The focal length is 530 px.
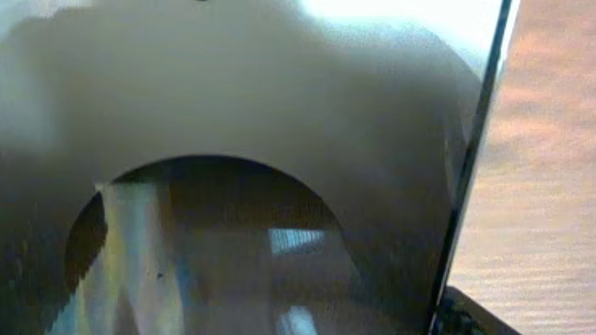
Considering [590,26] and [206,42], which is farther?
[590,26]

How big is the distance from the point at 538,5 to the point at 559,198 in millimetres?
83

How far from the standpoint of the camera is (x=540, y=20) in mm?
235

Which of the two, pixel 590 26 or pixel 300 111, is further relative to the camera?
pixel 590 26

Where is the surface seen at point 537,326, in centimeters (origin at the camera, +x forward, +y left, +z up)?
(24.0, -9.9, -6.6)

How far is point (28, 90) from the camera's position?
0.206 ft

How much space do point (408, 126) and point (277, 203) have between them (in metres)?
0.02

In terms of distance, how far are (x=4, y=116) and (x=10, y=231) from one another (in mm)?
18

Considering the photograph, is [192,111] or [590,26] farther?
[590,26]

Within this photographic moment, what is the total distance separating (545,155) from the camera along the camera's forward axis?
238 mm

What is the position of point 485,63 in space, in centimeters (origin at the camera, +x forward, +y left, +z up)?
(7.0, -2.4, 1.3)

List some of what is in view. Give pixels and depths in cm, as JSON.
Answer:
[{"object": "phone", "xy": [206, 165], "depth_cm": 7.2}]

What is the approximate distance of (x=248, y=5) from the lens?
0.204ft

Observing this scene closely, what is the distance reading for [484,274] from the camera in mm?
233

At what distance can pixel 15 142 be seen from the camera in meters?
0.07

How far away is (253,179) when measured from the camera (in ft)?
0.24

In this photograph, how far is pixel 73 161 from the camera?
6.9 cm
